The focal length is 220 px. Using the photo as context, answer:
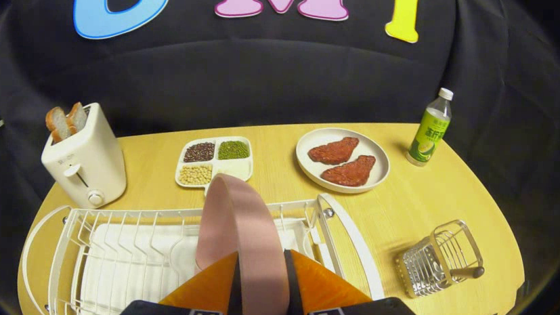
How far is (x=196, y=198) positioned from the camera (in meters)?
0.36

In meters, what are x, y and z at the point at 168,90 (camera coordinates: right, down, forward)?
(-0.281, -0.199, 0.491)

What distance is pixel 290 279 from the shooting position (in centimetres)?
9.8

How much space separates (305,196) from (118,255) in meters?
0.34

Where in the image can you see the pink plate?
(241,238)

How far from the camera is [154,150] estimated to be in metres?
0.46

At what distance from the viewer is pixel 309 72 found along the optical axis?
1.836ft

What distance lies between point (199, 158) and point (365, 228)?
34.7 centimetres

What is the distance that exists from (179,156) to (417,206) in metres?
0.49

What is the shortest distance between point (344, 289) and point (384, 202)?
0.34m

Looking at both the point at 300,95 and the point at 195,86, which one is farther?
the point at 300,95

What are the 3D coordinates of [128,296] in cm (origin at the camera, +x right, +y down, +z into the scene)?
(-20.6, 21.9, 19.0)

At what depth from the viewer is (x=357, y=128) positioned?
23.34 inches

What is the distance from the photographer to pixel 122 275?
0.709 ft

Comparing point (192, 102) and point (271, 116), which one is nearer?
point (192, 102)

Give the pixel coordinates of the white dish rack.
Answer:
[58,251]

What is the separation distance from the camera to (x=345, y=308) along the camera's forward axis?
0.212ft

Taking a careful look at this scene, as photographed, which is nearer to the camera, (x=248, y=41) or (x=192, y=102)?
(x=248, y=41)

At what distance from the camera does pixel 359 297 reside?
0.254 feet
